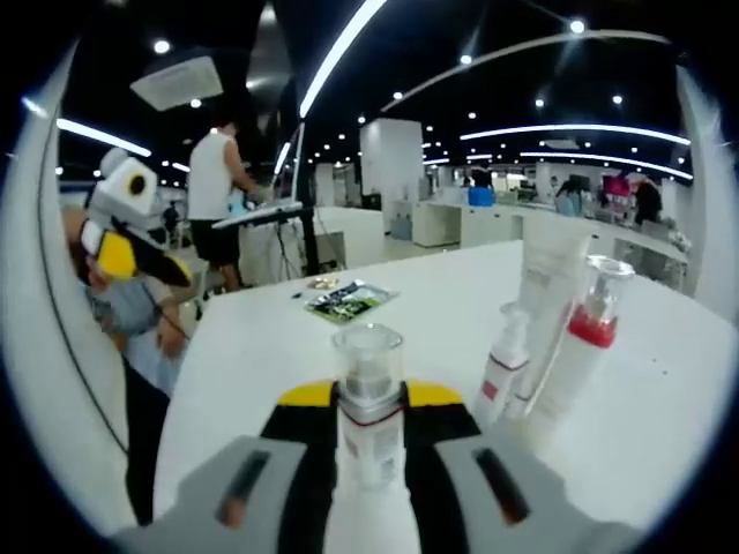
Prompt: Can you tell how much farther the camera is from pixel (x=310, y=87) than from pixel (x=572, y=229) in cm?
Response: 242cm

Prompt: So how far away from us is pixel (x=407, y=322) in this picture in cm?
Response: 39cm

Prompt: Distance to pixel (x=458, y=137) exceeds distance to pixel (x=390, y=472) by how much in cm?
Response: 484cm

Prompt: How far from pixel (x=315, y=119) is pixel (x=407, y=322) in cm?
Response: 528cm

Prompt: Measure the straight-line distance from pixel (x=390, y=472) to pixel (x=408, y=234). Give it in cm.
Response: 435cm

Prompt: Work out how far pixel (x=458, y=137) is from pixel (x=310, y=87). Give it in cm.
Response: 391cm

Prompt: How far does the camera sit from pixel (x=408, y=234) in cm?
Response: 433cm

